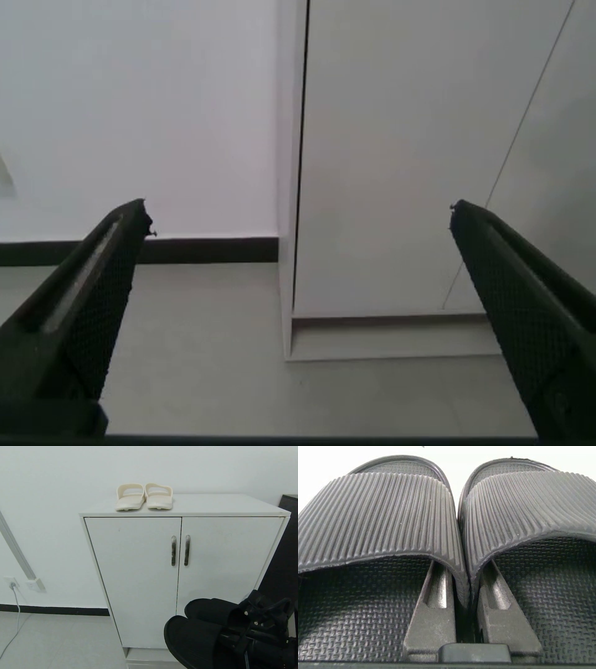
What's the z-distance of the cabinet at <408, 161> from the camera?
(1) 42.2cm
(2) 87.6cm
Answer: 1
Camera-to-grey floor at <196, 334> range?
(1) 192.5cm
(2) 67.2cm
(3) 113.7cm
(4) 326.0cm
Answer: 2
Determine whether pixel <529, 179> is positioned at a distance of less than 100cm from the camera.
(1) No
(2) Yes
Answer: 2
